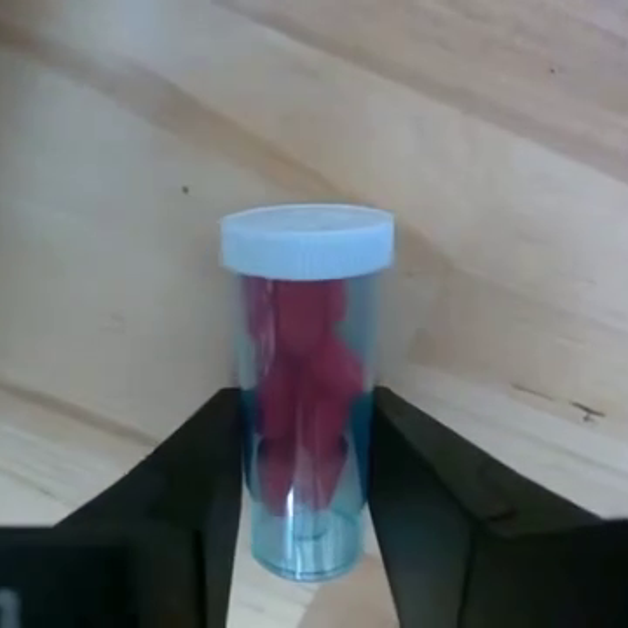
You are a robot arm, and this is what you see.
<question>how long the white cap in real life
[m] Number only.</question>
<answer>0.027</answer>
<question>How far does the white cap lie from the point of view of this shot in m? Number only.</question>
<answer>0.083</answer>
